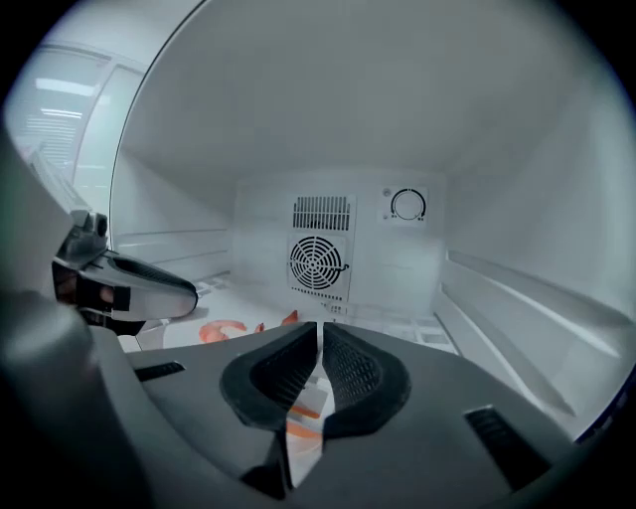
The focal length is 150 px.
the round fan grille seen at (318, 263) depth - 21.8 cm
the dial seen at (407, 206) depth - 17.4 cm
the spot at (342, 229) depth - 20.9 cm
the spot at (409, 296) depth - 18.2 cm
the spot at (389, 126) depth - 9.0 cm
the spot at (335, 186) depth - 20.4 cm
